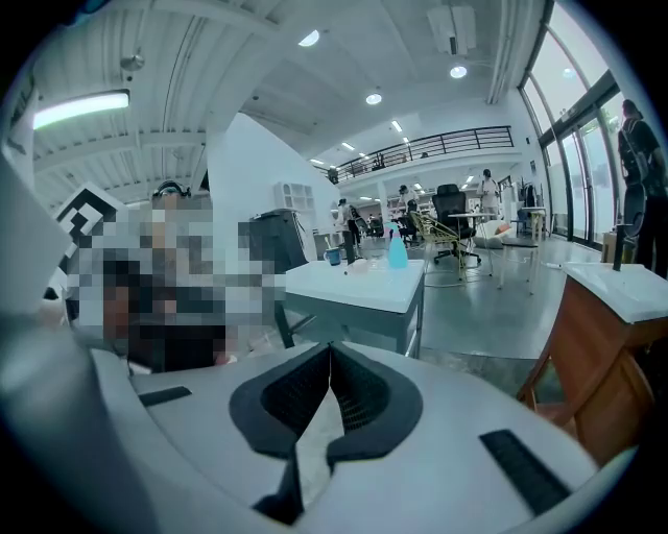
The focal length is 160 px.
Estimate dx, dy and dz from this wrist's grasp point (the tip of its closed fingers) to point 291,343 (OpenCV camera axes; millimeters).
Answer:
(-234, 416, 754)

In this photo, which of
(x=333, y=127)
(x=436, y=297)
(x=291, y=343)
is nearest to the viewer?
(x=291, y=343)

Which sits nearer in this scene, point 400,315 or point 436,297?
point 400,315

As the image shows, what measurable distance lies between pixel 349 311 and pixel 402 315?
0.155 m

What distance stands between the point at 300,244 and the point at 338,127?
583.4 cm

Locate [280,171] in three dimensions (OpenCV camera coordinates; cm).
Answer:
(-116.2, -207.9, 311.9)

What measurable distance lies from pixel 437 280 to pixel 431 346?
102.3 centimetres

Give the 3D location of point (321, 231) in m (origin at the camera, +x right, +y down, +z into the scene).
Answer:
(-0.245, -0.792, 3.636)

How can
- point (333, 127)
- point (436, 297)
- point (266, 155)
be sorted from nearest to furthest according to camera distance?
point (436, 297), point (266, 155), point (333, 127)

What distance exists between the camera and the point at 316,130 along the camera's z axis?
17.426ft

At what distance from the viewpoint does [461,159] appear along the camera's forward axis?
3573 millimetres

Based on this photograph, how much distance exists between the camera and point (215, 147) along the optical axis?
1.538 meters

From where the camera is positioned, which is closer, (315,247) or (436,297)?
(436,297)

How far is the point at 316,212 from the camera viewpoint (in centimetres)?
398.4

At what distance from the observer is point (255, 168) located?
2.619m

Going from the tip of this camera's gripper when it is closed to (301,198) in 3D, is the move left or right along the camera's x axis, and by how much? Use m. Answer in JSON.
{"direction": "left", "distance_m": 0.730}

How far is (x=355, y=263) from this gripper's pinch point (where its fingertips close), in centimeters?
65.1

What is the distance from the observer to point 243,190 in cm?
244.4

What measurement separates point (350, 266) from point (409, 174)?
18.796 feet

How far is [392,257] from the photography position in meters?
0.637

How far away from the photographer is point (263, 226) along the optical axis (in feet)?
6.232

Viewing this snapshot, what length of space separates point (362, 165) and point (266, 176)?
4517mm

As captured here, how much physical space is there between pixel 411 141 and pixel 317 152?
12.406 ft

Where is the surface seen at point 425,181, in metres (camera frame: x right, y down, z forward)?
(3.288, -2.935, 4.733)

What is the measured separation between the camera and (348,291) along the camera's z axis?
47.5cm

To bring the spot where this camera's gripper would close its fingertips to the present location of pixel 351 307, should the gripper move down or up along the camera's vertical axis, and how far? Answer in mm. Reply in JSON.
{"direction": "down", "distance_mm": 69}

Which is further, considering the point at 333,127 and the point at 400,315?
the point at 333,127
